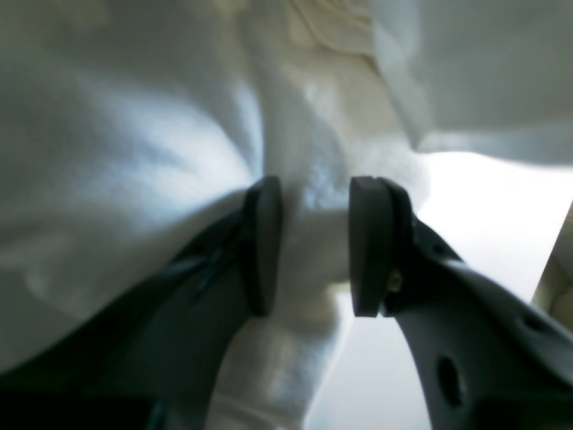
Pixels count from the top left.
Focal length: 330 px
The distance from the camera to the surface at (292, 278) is 0.117 m.
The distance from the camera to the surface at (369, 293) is 0.090 m.
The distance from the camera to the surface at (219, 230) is 0.091 m.
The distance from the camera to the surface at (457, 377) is 0.067 m.
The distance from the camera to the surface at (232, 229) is 0.091 m.
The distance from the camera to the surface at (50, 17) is 0.101 m.
